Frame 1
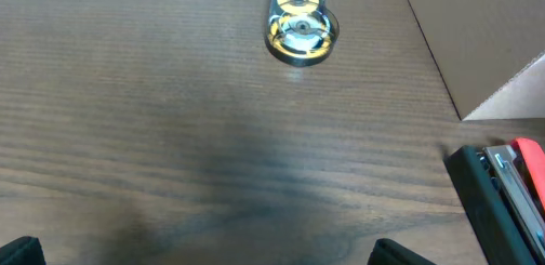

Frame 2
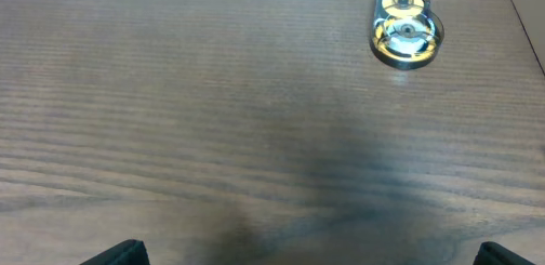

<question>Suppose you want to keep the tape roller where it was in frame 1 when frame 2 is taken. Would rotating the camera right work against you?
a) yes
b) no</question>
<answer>b</answer>
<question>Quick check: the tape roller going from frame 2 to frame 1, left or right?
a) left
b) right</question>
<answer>a</answer>
